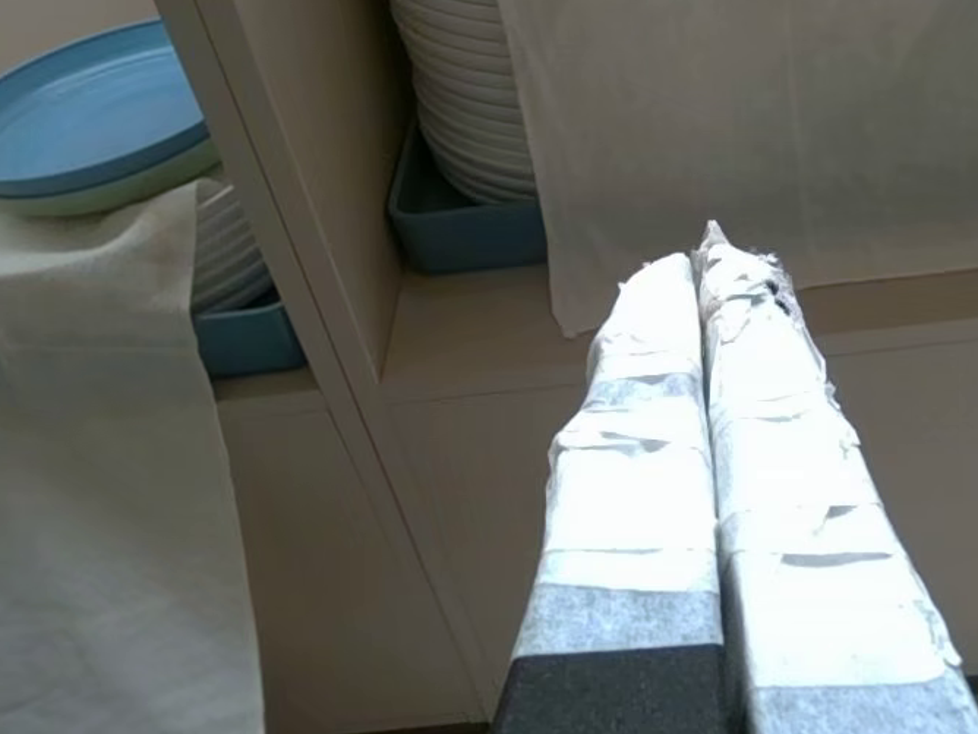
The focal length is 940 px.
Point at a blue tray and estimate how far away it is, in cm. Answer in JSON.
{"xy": [457, 235], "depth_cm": 52.0}
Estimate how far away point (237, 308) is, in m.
0.486
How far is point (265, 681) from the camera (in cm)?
63.3
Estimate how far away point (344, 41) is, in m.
0.471
